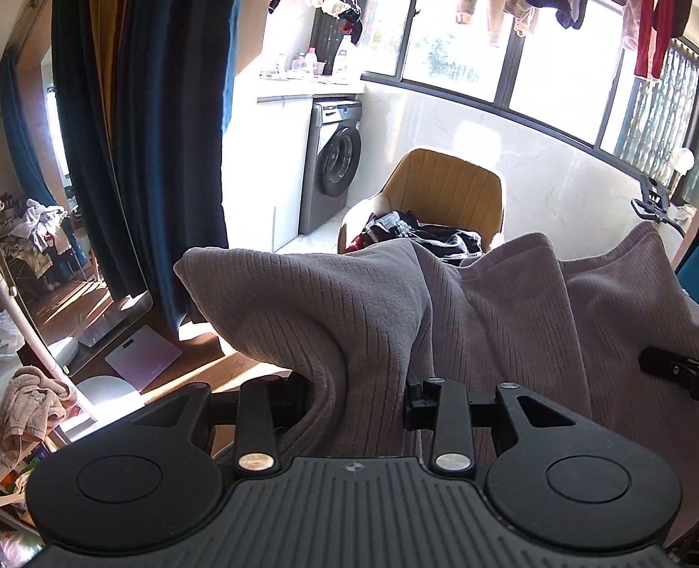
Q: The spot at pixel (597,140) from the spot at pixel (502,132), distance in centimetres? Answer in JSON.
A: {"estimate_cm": 69}
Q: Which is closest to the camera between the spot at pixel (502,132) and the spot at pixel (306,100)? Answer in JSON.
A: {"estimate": "spot at pixel (306,100)"}
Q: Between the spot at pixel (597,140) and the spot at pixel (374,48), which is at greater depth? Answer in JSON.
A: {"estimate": "spot at pixel (374,48)"}
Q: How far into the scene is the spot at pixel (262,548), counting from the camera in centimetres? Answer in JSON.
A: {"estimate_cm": 4}
